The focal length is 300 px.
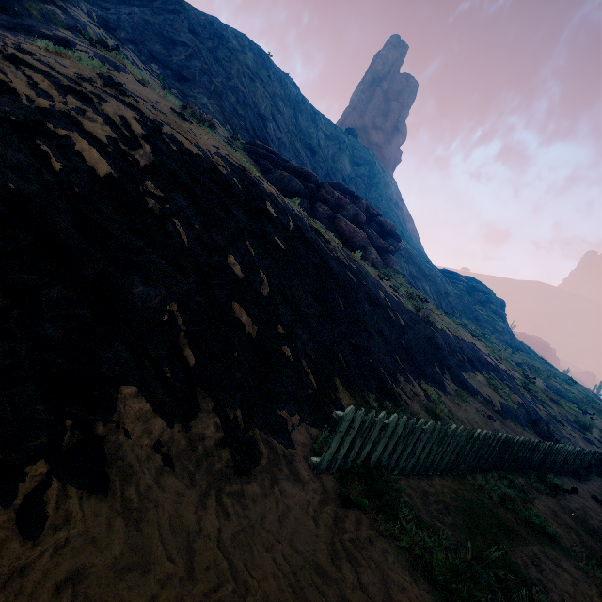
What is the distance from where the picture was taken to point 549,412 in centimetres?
1841

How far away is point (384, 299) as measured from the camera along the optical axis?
13047mm

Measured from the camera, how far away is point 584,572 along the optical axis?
477 centimetres

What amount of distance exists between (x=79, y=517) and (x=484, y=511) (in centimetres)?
601

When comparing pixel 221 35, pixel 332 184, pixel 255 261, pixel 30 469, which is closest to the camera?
pixel 30 469

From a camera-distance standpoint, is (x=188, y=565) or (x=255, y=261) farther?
(x=255, y=261)

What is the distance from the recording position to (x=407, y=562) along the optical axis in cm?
327

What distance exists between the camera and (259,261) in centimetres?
649

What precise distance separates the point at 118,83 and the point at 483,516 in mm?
12042

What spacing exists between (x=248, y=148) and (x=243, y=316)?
16.9 meters

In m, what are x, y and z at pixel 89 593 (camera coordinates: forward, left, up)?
(1.85, 1.30, -1.80)

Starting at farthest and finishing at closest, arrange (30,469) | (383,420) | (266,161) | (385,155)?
1. (385,155)
2. (266,161)
3. (383,420)
4. (30,469)

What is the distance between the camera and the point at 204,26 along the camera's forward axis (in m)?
28.7

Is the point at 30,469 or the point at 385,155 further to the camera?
the point at 385,155

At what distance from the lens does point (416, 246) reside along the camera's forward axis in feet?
201

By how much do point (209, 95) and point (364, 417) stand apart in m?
26.0

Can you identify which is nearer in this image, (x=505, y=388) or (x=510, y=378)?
(x=505, y=388)

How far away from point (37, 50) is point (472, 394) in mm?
17947

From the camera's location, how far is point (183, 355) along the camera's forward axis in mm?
3609

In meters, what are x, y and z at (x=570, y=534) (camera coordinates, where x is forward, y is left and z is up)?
(5.83, -5.22, -4.53)

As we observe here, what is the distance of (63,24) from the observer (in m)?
12.6

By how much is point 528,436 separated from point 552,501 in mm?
7389

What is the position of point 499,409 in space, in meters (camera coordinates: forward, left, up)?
(13.70, -9.01, -4.95)
